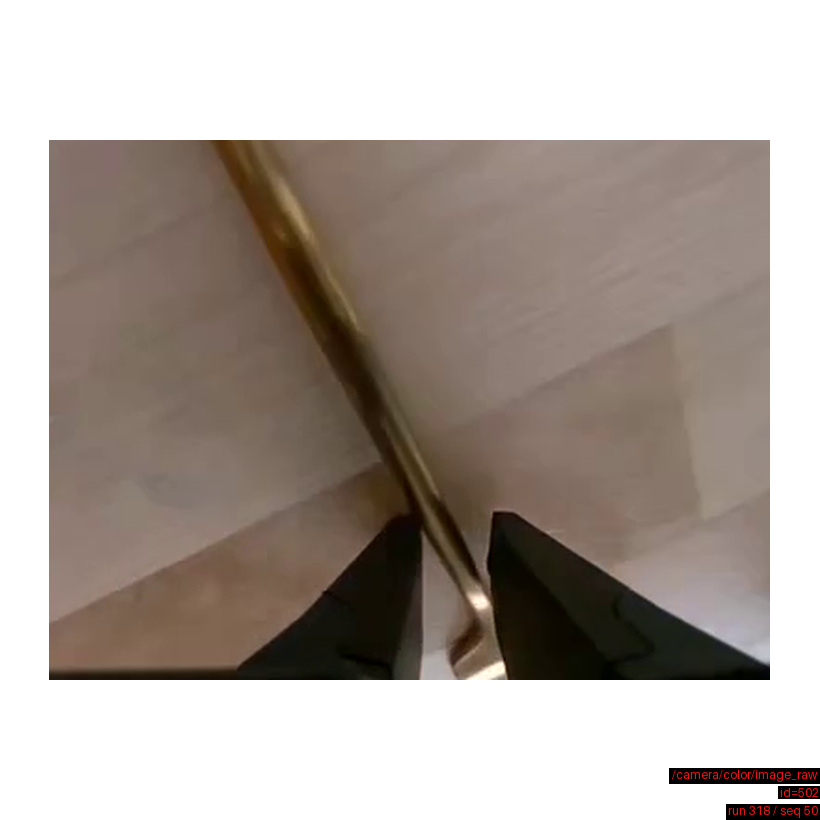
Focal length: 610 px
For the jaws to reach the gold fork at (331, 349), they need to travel 1.9 cm to the left, 3.7 cm up and 0.2 cm back.
